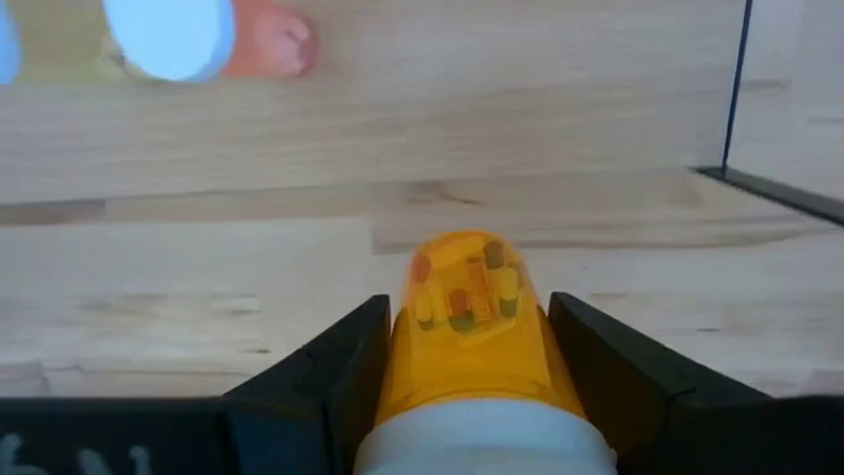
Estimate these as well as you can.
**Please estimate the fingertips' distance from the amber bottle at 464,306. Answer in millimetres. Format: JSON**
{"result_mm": 26}

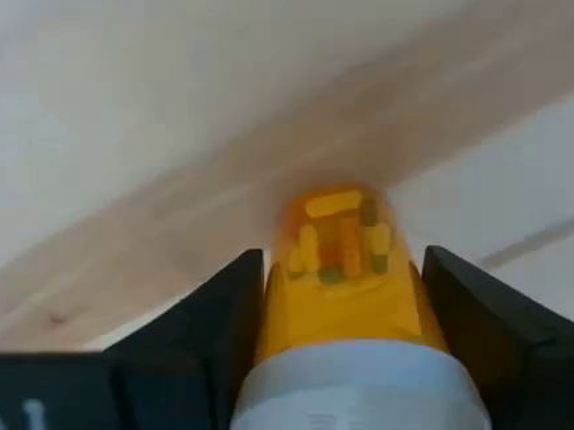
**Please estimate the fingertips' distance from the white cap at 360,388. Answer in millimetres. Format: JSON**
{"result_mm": 49}

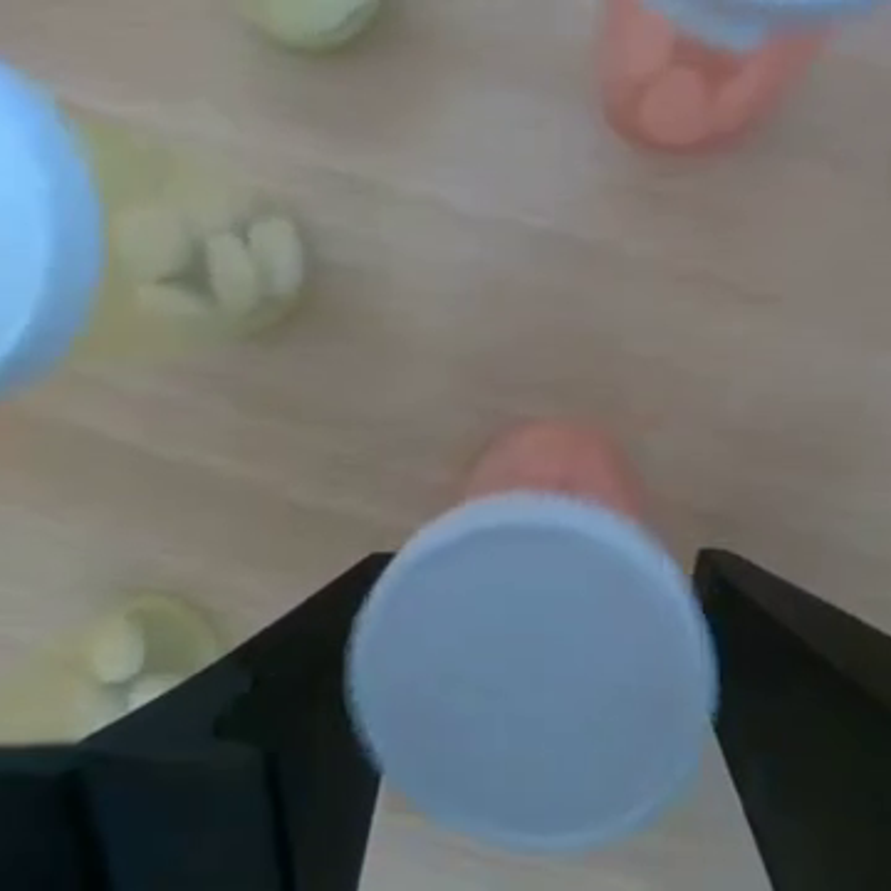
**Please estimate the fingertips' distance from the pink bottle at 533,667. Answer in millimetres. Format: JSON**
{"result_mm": 41}

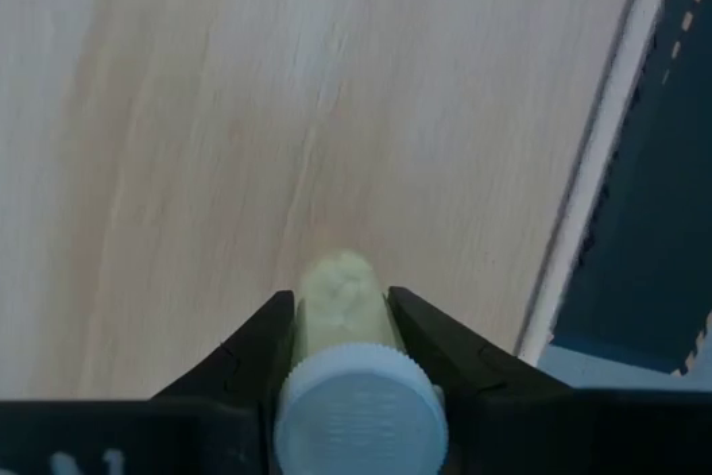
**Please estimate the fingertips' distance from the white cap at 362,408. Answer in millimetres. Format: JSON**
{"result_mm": 50}

